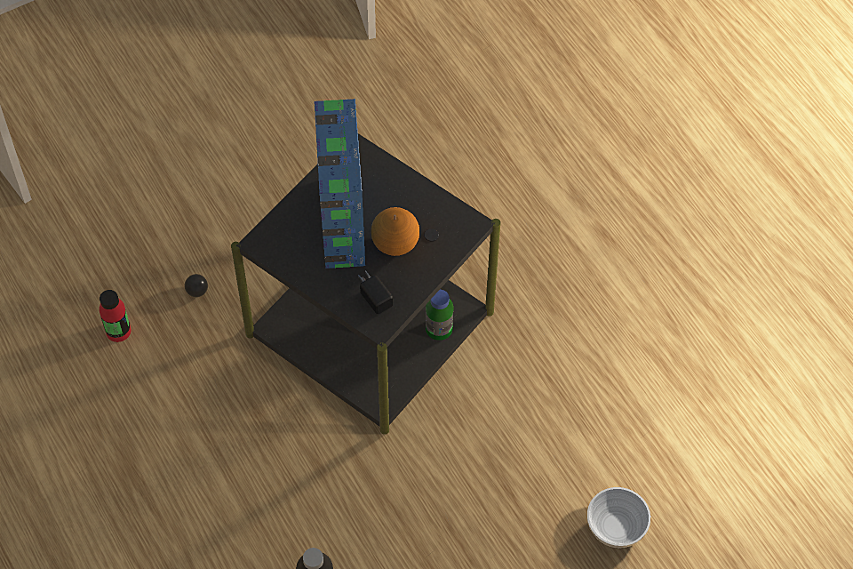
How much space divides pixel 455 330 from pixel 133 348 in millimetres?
540

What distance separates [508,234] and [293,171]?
0.40 m

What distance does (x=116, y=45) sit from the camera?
3260mm

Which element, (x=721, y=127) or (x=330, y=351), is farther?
(x=721, y=127)

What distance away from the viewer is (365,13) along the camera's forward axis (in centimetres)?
323.1

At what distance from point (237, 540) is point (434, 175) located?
766 millimetres

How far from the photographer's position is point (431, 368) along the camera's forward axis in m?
2.89

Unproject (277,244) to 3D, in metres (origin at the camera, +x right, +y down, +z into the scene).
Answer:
(-0.231, -0.063, 2.704)

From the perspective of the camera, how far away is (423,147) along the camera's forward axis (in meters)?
3.14

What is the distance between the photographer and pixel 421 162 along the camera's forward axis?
3126 mm

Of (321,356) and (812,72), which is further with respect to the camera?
(812,72)

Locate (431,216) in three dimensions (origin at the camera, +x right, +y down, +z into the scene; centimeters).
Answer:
(0.8, -10.6, 273.3)

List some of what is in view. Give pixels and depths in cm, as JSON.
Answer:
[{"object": "box", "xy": [339, 183], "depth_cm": 251.5}]

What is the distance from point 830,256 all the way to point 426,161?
2.393ft

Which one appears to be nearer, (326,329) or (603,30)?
(326,329)

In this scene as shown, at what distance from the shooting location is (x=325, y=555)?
2623 mm

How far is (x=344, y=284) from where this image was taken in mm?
2667

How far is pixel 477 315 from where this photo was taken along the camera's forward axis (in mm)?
2942
